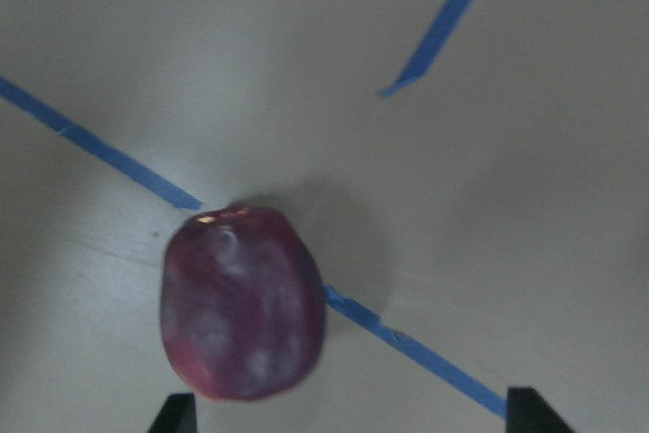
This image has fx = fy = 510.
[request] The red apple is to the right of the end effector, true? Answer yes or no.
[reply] no
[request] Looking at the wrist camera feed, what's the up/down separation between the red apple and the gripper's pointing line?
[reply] 15mm up
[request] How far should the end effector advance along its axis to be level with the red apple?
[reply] 55mm
